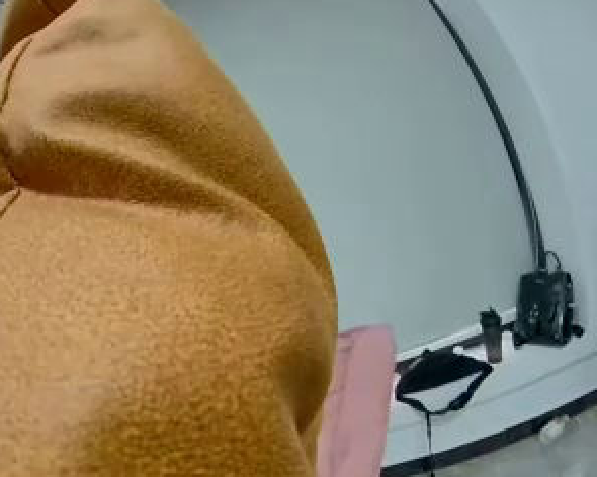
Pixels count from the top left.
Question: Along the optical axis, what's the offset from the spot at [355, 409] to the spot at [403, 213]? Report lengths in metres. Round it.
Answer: Roughly 0.8 meters.

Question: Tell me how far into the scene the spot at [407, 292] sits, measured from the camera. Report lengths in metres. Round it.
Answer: Roughly 1.4 meters.

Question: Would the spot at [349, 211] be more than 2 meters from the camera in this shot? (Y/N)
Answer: N

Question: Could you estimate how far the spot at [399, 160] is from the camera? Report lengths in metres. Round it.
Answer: Estimated at 1.4 meters.

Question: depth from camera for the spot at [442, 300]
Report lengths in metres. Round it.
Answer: Approximately 1.4 meters.

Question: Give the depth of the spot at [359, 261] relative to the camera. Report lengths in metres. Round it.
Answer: That's 1.4 meters.

